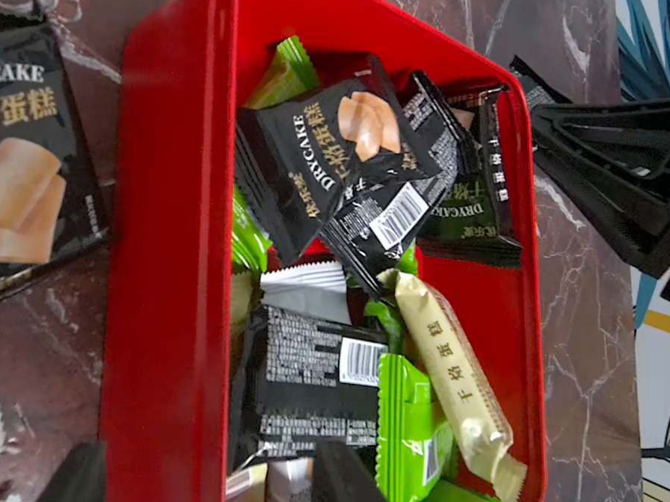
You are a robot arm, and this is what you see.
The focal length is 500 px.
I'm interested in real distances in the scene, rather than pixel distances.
For the log: distance between the spot at (63, 359) and the spot at (55, 243)? A rough figure will do. Say it as you would aloud.
=> four centimetres
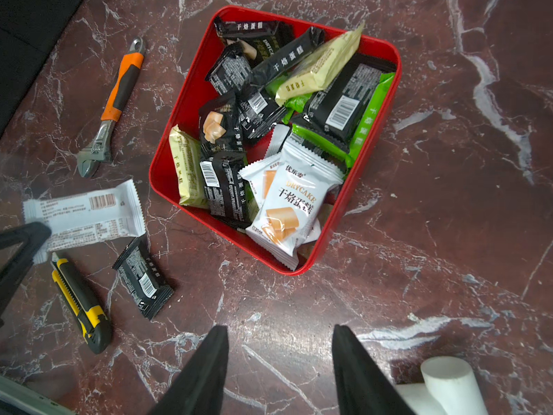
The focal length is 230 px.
For the log: distance between the spot at (23, 284) and the spot at (40, 227)? A rough figure will do. Say it as you would aloud.
=> thirty centimetres
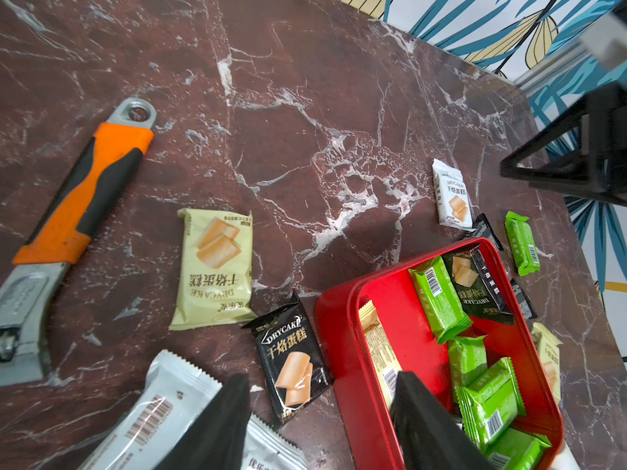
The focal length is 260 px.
For the log: distance between the spot at (45, 446) and the spot at (355, 112)? A rough figure will do. Say it as you would aloud.
=> thirty-four centimetres
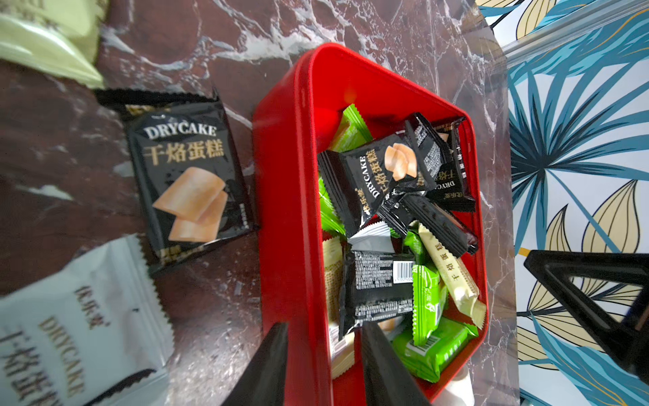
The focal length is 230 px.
For the log: distance between the spot at (263, 230) and the spot at (390, 367)? A rough figure will do. Say it as you would aloud.
=> nine centimetres
